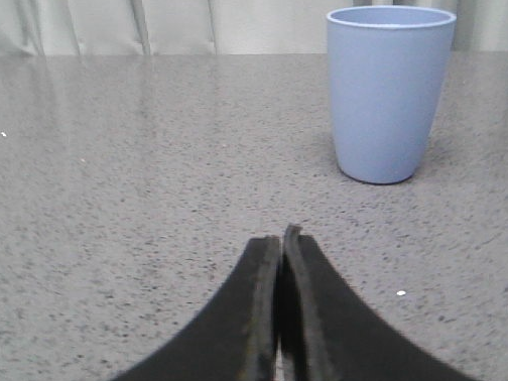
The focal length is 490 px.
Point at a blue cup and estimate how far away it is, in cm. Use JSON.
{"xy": [387, 49], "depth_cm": 27.4}
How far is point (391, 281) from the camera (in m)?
0.237
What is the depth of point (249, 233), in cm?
27.5
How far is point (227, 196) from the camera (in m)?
0.315
